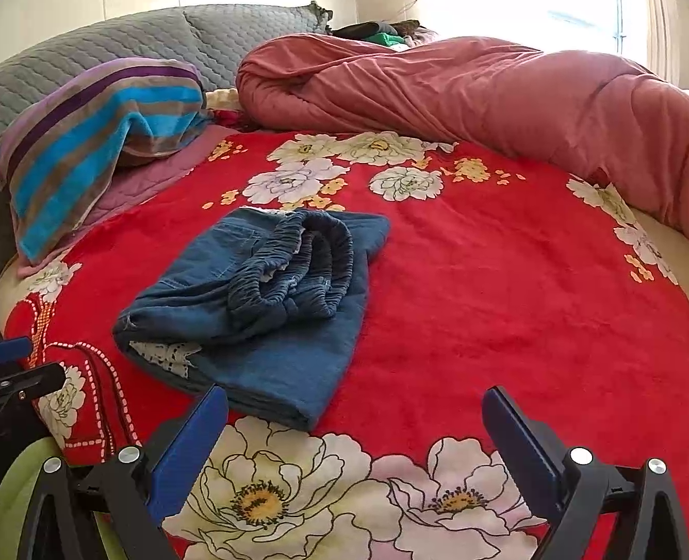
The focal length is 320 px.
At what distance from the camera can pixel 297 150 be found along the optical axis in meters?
0.591

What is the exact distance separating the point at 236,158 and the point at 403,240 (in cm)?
46.7

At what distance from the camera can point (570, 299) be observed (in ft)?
0.760

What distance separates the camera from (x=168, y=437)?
7.3 centimetres

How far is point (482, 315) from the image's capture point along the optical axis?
0.234m

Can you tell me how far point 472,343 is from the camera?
8.39 inches

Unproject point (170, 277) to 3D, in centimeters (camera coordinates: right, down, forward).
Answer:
(-14.3, -0.4, 23.3)

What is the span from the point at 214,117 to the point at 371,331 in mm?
832

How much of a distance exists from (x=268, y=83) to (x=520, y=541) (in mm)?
970

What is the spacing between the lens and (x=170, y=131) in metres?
0.604

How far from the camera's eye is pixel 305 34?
0.695 meters

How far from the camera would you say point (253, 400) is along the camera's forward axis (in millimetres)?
175

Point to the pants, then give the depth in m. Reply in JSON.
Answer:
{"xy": [265, 312], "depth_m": 0.204}

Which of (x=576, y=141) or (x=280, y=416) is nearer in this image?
(x=280, y=416)

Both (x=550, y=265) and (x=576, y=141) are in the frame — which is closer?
(x=550, y=265)

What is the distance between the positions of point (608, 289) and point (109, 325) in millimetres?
507

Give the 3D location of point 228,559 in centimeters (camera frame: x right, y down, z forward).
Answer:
(-6.3, 14.4, 10.8)

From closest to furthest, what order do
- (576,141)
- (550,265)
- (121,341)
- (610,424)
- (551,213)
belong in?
1. (610,424)
2. (121,341)
3. (550,265)
4. (551,213)
5. (576,141)
